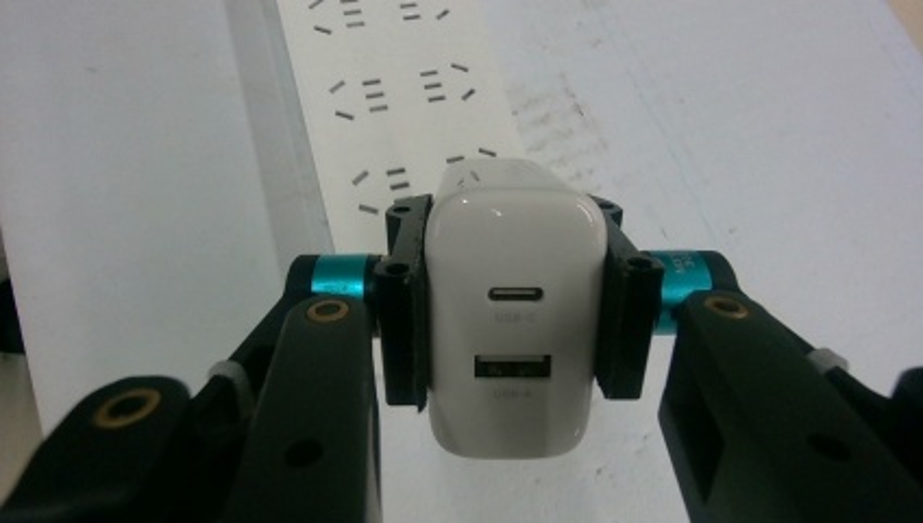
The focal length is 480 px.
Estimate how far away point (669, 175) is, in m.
0.24
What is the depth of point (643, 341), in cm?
8.6
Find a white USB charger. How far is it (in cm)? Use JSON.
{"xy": [514, 317], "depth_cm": 9.1}
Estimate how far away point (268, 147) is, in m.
0.21
